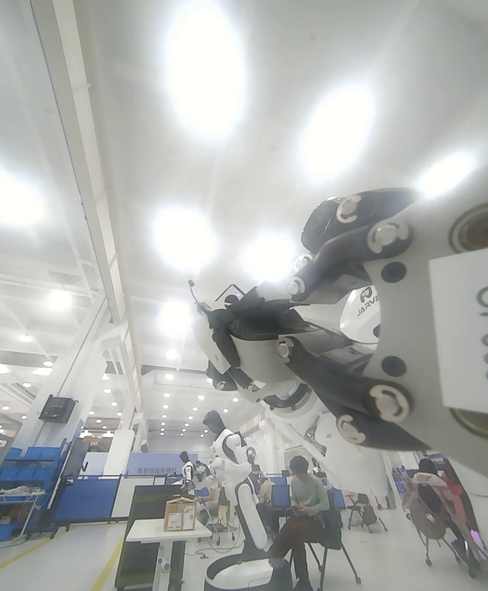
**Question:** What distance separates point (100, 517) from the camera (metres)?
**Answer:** 4.15 m.

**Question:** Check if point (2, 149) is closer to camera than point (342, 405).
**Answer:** No.

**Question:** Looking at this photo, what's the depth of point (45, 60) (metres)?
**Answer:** 3.07 m.

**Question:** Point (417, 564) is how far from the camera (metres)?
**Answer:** 2.53 m.

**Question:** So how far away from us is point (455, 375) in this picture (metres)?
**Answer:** 0.05 m.

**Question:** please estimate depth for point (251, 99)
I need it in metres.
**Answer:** 3.49 m.

